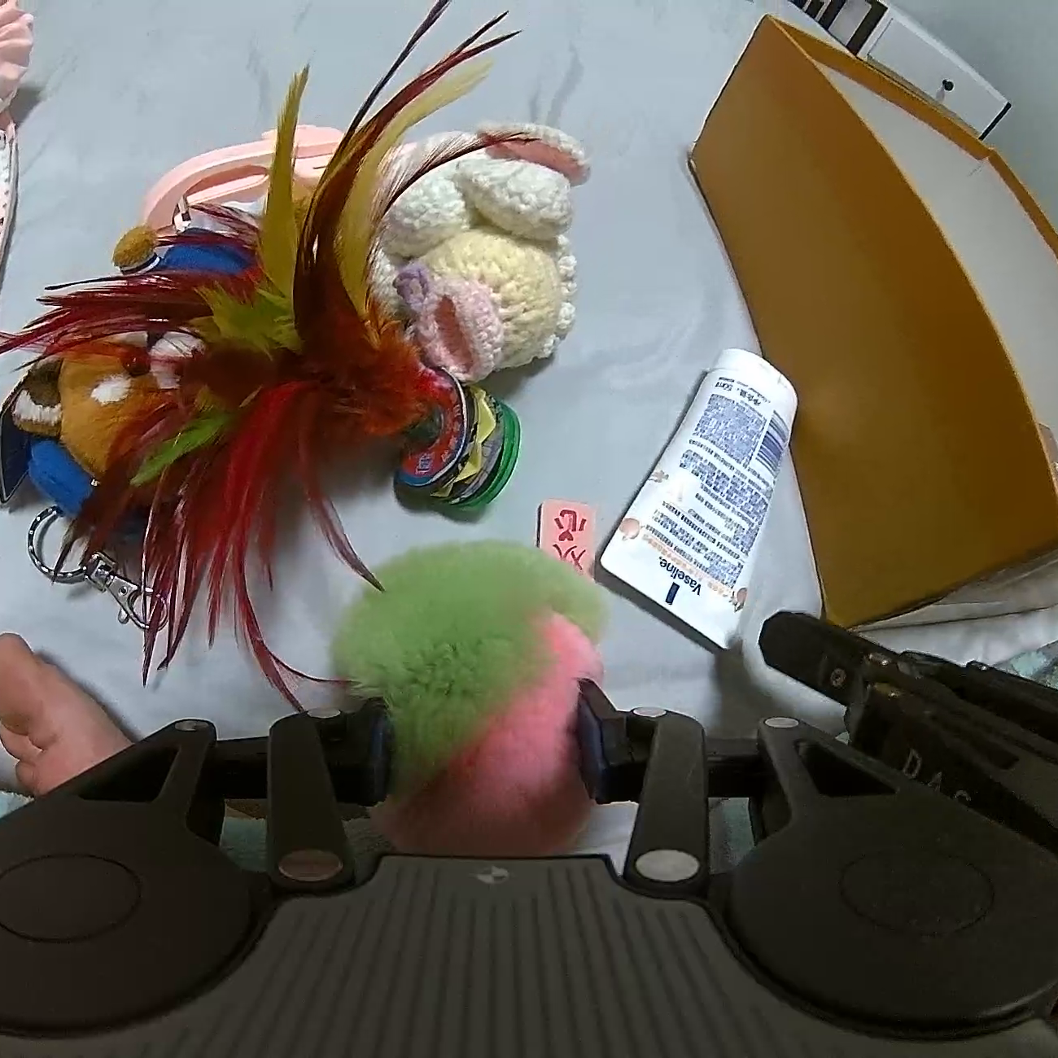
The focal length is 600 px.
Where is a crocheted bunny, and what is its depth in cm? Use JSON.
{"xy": [488, 269], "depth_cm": 16.0}
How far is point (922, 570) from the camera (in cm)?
15.8
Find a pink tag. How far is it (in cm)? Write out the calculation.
Location: (570, 530)
Endpoints: (536, 539), (594, 541)
Size in the image = √((594 - 536)² + (541 - 539)²) = 58 px
Physical size ≈ 1.9 cm
Depth = focal length · physical size / size in the image = 600 · 1.9 / 58 = 19.7 cm
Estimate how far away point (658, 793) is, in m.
0.076
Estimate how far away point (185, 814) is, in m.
0.065
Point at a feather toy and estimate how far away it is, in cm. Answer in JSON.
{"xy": [260, 351], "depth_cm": 12.2}
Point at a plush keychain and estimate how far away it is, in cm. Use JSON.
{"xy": [73, 416], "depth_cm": 12.5}
